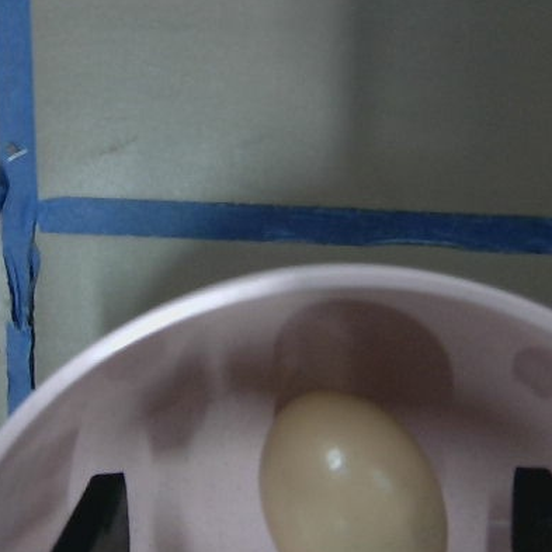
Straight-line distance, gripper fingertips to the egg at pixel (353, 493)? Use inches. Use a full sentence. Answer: The distance from the fingertips to the egg at pixel (353, 493) is 0.6 in.
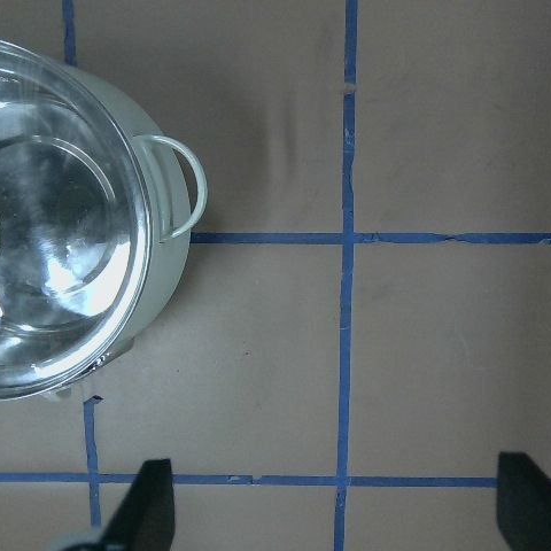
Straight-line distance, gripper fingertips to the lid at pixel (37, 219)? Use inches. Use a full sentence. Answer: The distance from the fingertips to the lid at pixel (37, 219) is 15.0 in.
